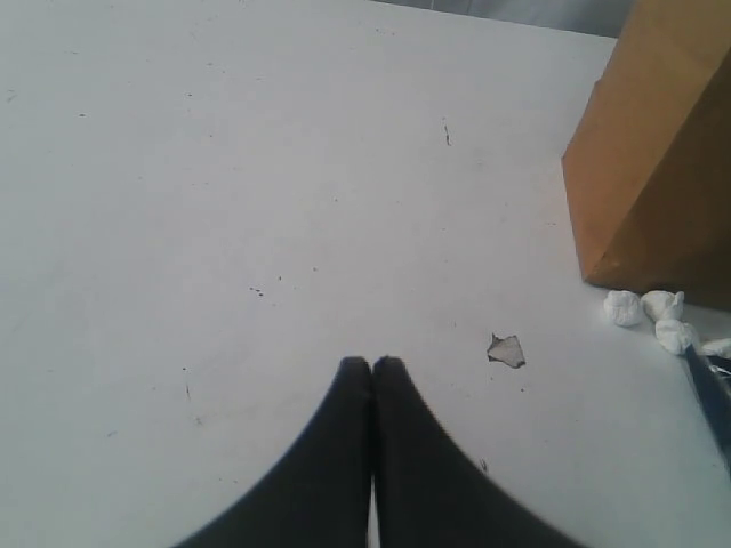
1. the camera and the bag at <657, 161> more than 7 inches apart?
Yes
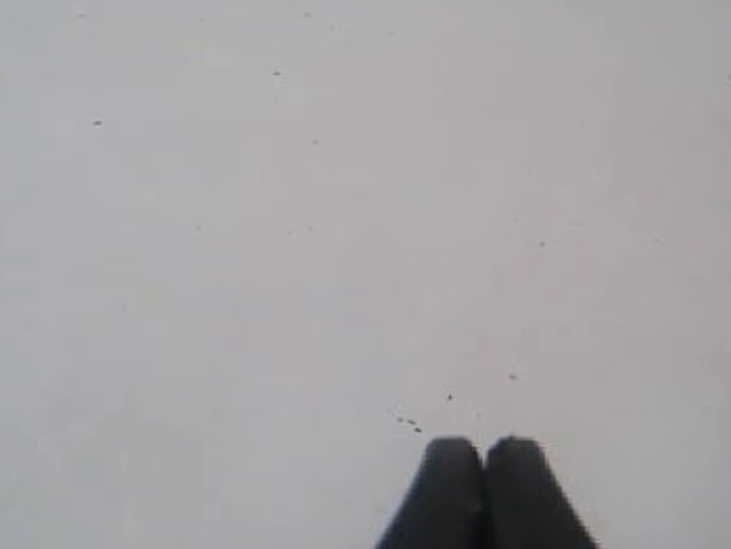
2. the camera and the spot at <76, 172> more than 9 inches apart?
Yes
